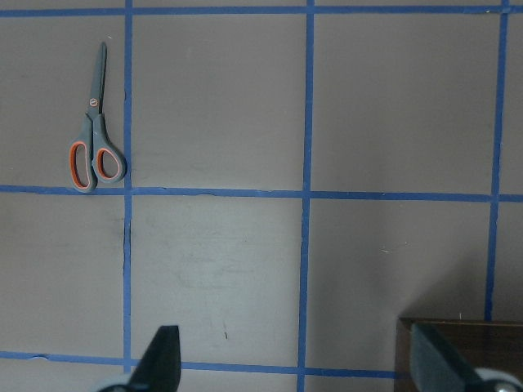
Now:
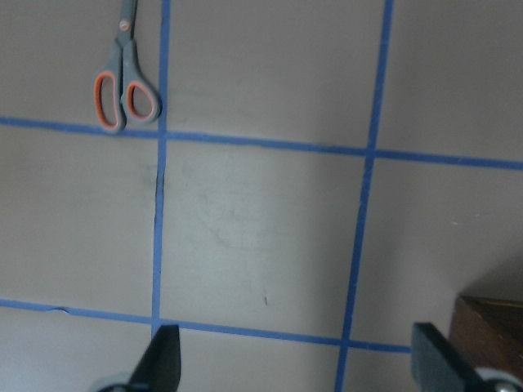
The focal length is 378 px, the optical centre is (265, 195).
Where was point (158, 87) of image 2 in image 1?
[123, 151]
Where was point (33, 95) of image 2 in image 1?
[18, 164]
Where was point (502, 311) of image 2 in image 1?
[436, 329]
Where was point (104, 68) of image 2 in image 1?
[77, 138]
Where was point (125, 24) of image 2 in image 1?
[94, 101]
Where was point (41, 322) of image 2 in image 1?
[22, 370]
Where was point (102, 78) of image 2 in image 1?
[76, 147]
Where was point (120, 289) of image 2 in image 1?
[94, 333]
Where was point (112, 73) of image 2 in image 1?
[84, 142]
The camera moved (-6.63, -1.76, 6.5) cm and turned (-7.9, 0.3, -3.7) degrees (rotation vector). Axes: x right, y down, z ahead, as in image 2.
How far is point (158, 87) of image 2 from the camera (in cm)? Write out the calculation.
Same point in image 1: (123, 151)
Lens distortion: small
Corrected for the turn = (123, 151) rotated by (7.9, -0.3, 3.7) degrees = (122, 87)
Shift in x = 122 - 158 = -36 px
Pixels from centre = 122 - 265 = -143 px
Depth = (focal length · move right - pixels from centre · move ahead) / shift = (378 · (-6.63) - (-143) · 6.5) / (-36) = (-2506.14 - (-929.5)) / (-36) = -1576.64 / (-36) = 43.8 cm
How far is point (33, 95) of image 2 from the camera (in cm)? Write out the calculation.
Same point in image 1: (18, 164)
Lens distortion: small
Corrected for the turn = (18, 164) rotated by (7.9, -0.3, 3.7) degrees = (13, 94)
Shift in x = 13 - 33 = -20 px
Pixels from centre = 13 - 265 = -252 px
Depth = (focal length · move right - pixels from centre · move ahead) / shift = (378 · (-6.63) - (-252) · 6.5) / (-20) = (-2506.14 - (-1638)) / (-20) = -868.14 / (-20) = 43.4 cm
